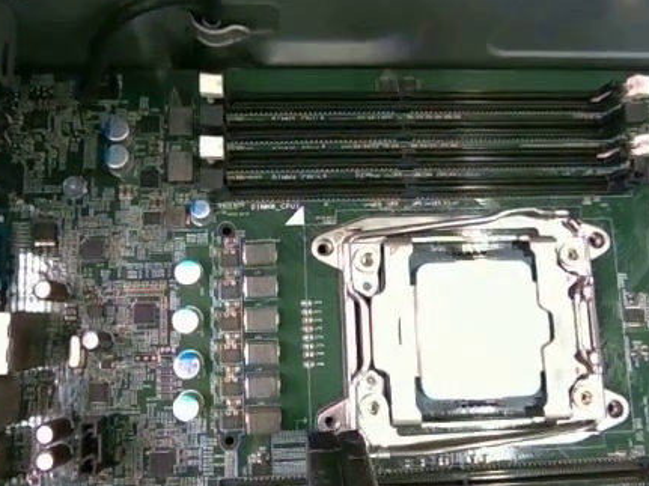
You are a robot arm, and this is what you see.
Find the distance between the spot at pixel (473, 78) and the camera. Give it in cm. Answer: I'd say 21.2 cm.
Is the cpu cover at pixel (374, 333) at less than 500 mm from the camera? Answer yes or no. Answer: Yes
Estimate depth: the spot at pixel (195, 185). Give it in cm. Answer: Close to 19.6 cm.
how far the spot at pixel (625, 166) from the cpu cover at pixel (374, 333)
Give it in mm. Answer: About 103 mm.
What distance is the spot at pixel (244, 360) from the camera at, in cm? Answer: The depth is 18.6 cm.
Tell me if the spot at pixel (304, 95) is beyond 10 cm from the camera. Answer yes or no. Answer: Yes
